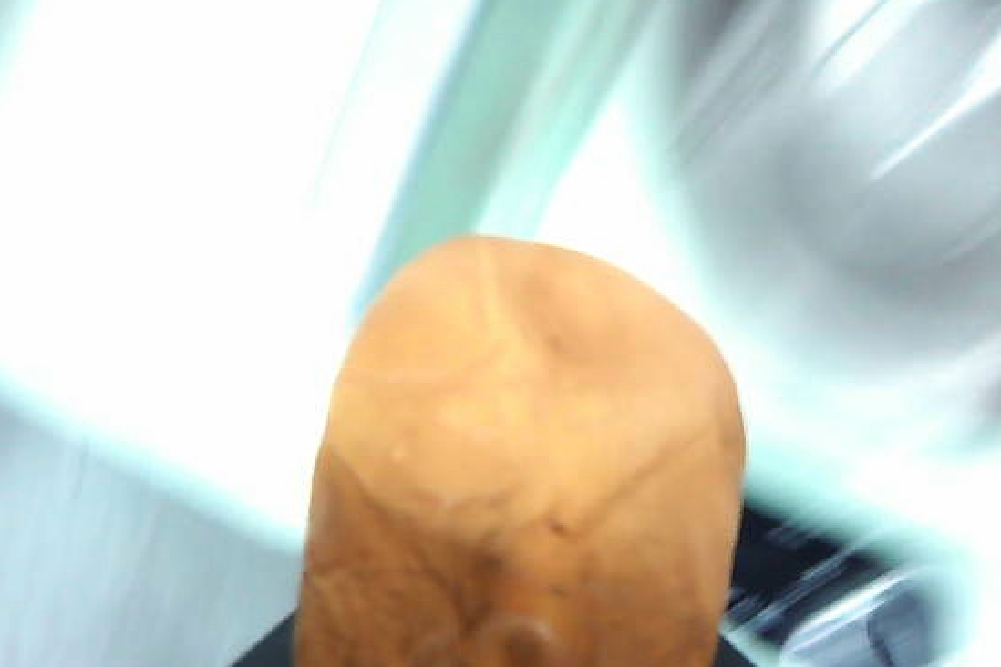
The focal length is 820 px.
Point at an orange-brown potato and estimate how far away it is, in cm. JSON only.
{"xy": [531, 461], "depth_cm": 7.7}
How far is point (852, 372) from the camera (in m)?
0.227
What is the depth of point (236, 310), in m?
0.244
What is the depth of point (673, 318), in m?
0.088
